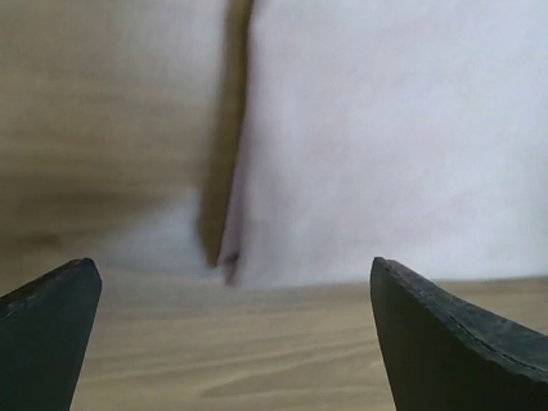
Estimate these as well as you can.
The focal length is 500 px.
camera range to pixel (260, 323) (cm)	20.8
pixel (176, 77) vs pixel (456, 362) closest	pixel (456, 362)
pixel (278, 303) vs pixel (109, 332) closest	pixel (109, 332)
